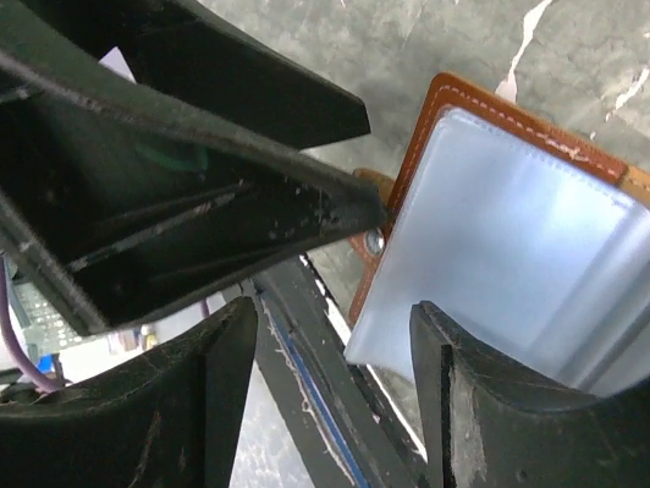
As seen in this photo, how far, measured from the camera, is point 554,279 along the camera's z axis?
12.4cm

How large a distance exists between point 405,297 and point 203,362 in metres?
0.077

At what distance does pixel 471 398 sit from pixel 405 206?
0.079 meters

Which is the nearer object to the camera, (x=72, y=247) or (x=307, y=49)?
(x=72, y=247)

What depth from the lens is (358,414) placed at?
0.804 ft

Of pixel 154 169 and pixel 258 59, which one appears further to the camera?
pixel 258 59

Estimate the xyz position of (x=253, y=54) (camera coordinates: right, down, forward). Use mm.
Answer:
(-24, -63, 162)

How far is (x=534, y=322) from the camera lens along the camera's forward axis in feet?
0.428

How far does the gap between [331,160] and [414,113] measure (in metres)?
0.065

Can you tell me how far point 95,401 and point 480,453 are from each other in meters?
0.058

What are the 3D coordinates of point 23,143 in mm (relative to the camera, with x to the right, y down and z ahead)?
(-67, -22, 110)

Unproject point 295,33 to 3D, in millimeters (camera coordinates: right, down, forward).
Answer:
(-16, -111, 255)

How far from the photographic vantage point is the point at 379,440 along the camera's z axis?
0.761 ft

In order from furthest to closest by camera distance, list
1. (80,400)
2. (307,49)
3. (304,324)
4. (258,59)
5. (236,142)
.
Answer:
1. (304,324)
2. (307,49)
3. (258,59)
4. (236,142)
5. (80,400)

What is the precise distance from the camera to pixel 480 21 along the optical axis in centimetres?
15.0

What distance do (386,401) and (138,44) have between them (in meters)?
0.177

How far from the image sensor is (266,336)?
326mm

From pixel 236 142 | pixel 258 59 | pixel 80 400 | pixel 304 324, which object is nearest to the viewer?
pixel 80 400

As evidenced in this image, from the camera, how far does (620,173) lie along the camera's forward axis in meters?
0.111

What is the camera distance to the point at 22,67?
92 millimetres

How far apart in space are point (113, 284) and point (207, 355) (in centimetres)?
4.5

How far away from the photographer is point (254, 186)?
123 mm

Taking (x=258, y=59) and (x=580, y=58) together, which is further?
(x=258, y=59)
